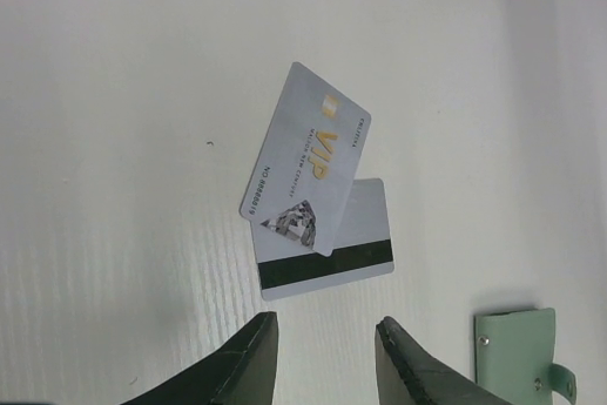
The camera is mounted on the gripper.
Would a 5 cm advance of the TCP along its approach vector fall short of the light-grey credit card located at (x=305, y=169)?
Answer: Yes.
